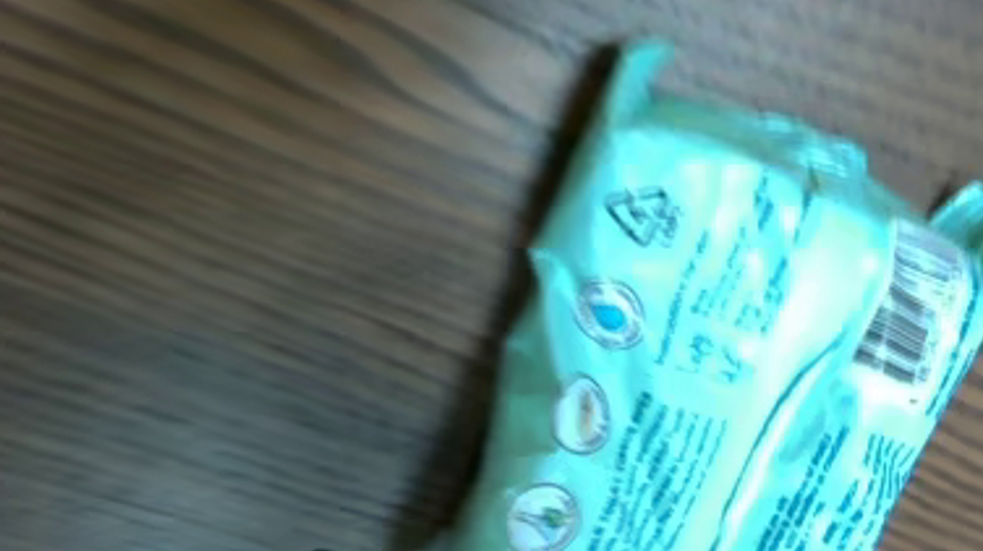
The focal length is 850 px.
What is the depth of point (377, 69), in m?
0.141
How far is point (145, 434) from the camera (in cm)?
15.6
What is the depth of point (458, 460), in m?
0.164
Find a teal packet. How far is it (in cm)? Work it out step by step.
Location: (749, 335)
Edges: (501, 373), (876, 539)
Apparent span = √((876 - 501)² + (539 - 373)²) = 410 px
True span ≈ 6.9 cm
Depth = focal length × true span / apparent span = 850 × 6.9 / 410 = 14.3 cm
